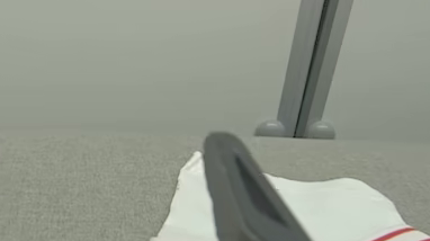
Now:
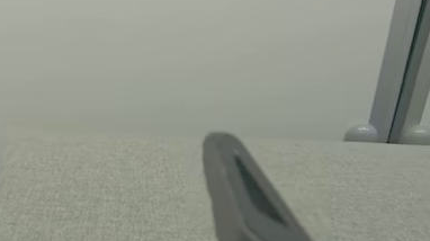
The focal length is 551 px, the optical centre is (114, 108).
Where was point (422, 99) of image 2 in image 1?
[323, 97]
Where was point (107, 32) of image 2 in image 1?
[33, 31]
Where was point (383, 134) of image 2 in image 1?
[289, 129]
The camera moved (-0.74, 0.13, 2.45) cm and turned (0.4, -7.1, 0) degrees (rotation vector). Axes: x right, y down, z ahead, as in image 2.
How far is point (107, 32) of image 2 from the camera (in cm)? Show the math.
Same point in image 1: (33, 31)
Lens distortion: small
With the camera's turn undone = (33, 31) rotated by (-0.4, 7.1, 0) degrees = (102, 36)
Disparity in x = 102 - 107 = -5 px, too small to triangulate
Estimated depth ≈ 71.0 cm
